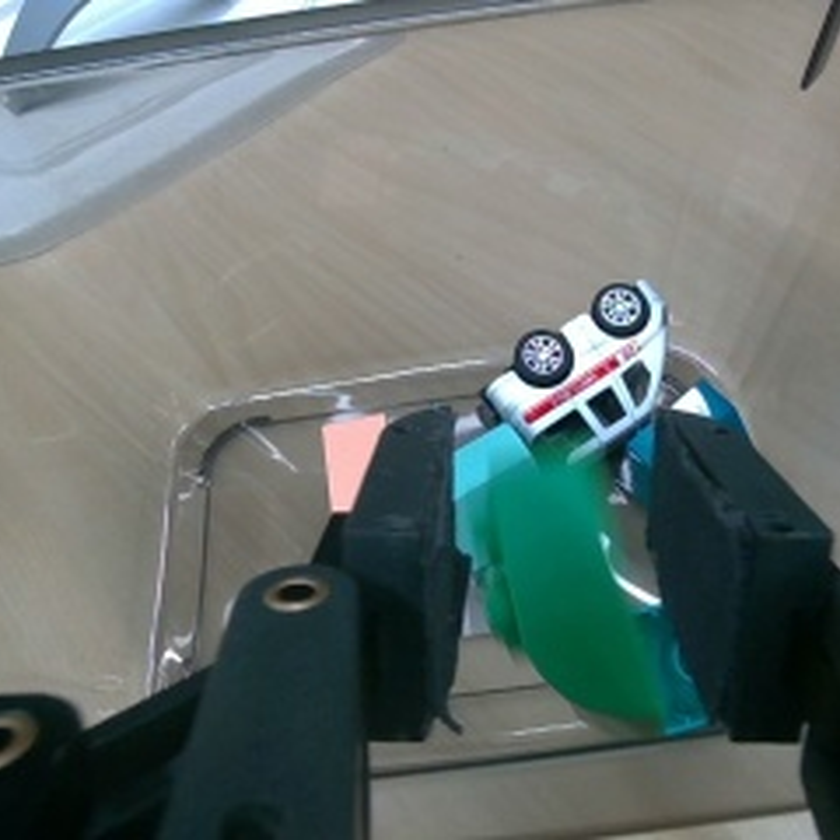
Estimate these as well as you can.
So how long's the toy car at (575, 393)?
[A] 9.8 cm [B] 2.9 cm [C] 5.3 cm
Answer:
C
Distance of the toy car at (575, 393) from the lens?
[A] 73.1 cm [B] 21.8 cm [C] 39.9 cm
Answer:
B
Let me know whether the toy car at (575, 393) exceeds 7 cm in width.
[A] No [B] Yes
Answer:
A
